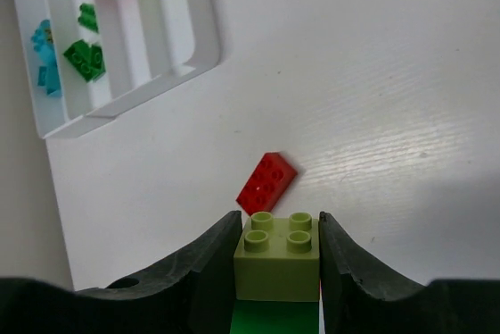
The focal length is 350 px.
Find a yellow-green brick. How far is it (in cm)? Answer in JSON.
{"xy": [278, 254], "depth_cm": 12.6}
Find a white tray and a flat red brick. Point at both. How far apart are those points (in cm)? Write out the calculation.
White tray: pixel (209, 54), depth ~ 36.6 cm
Flat red brick: pixel (268, 182), depth ~ 33.0 cm
Gap across the image ~ 14.8 cm
Depth gap = 36.6 - 33.0 = 3.6 cm
Total distance = sqrt(gap across the image**2 + depth gap**2) = sqrt(14.8**2 + 3.6**2) = 15.2 cm
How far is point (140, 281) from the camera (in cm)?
7.7
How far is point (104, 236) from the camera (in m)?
0.530
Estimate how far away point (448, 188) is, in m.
0.266
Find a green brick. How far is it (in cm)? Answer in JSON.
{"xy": [274, 320], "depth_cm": 13.5}
